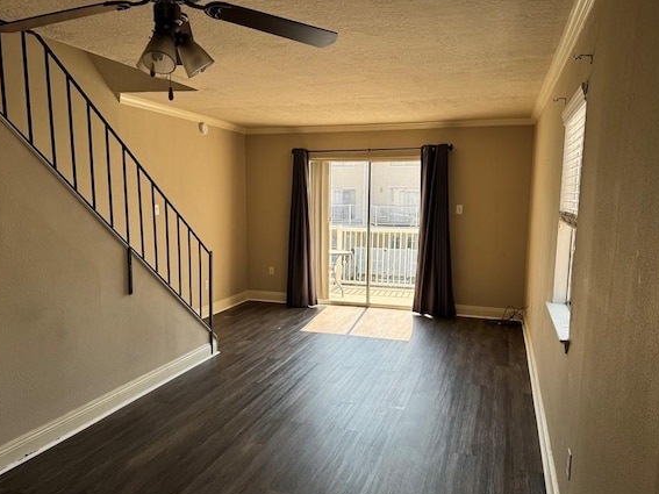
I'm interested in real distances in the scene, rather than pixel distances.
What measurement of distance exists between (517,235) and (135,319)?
427 cm

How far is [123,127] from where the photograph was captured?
4462mm

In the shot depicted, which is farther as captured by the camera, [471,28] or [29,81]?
[29,81]

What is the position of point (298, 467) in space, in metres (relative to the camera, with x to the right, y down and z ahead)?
(-0.17, 1.18, 2.53)

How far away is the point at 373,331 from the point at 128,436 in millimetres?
2883

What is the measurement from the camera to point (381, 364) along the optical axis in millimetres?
4165

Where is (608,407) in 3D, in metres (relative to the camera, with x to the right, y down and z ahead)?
(0.78, 0.45, 1.32)

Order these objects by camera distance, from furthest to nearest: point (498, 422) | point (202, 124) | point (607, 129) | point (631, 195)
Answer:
1. point (202, 124)
2. point (498, 422)
3. point (607, 129)
4. point (631, 195)

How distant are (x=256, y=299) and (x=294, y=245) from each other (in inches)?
41.6

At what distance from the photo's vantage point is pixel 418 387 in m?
3.63

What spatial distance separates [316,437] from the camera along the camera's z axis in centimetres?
287

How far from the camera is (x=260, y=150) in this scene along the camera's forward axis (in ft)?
21.4

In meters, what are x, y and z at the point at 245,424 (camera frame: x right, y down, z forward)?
(-0.53, 1.12, 3.02)

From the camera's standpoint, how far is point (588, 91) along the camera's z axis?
2.07 m

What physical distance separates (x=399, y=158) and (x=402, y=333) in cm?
217

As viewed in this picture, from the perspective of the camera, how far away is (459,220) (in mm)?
5837

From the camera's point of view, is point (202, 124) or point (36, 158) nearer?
point (36, 158)

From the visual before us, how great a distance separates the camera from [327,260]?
653 cm

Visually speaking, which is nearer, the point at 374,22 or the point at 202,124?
the point at 374,22

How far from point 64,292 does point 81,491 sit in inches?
44.3

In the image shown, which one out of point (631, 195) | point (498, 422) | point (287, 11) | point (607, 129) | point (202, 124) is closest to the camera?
point (631, 195)

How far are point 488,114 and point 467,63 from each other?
2.23 metres

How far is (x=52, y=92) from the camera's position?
3.58 m
